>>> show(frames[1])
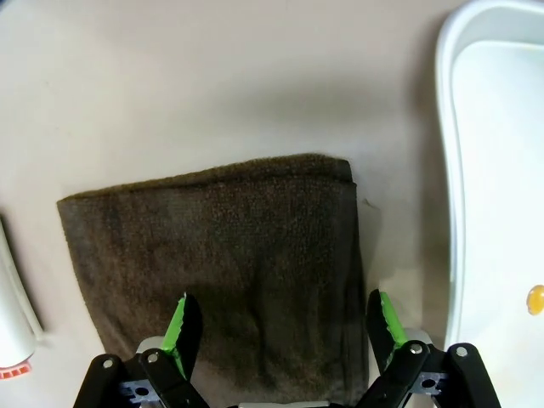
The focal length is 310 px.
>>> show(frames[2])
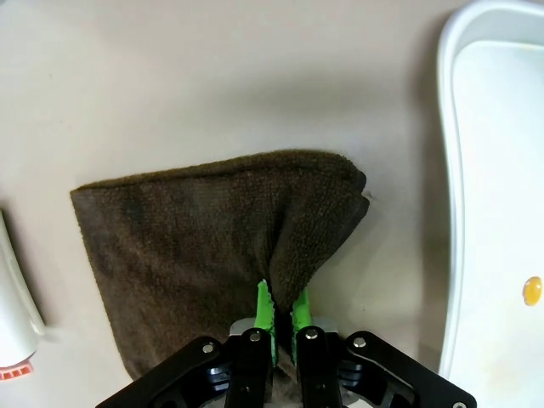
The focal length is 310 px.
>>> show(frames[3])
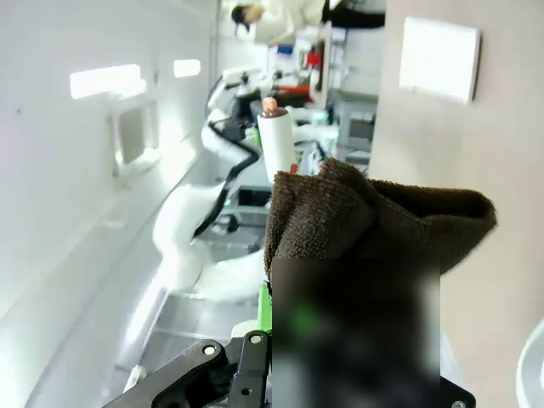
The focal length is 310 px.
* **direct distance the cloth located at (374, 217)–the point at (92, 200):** 2571 millimeters
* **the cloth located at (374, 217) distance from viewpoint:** 124 millimeters
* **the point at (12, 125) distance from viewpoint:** 1288 millimeters
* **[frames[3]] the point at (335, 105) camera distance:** 2253 millimeters
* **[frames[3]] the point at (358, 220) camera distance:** 120 millimeters
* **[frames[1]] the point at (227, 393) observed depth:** 164 millimeters
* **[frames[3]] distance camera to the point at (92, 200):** 2222 millimeters
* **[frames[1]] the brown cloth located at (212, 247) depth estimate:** 147 millimeters
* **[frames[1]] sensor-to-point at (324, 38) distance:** 124 millimeters
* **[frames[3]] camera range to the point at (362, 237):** 127 millimeters
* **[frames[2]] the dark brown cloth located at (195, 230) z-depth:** 152 millimeters
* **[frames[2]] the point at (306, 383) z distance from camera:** 75 millimeters
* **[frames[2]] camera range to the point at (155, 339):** 173 millimeters
